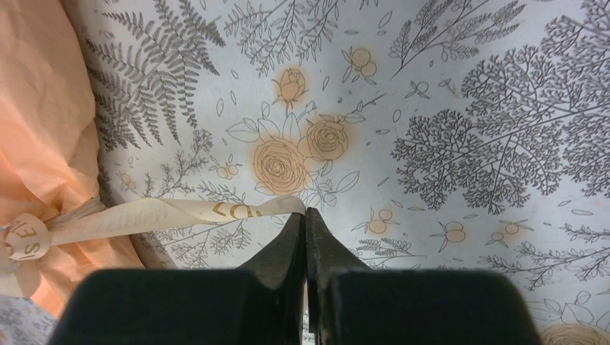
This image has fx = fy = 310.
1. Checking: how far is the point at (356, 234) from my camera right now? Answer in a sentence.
The distance between the lens and the point at (356, 234) is 21.5 cm.
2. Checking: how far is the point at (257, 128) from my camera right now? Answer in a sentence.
The distance between the lens and the point at (257, 128) is 20.9 cm.
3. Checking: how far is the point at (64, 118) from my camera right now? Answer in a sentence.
The distance between the lens and the point at (64, 118) is 22.7 cm.
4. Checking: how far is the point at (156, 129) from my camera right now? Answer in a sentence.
The distance between the lens and the point at (156, 129) is 24.0 cm.
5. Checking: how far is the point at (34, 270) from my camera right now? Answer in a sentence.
The distance between the lens and the point at (34, 270) is 24.2 cm.
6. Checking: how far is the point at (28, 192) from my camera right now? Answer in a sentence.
The distance between the lens and the point at (28, 192) is 24.3 cm.
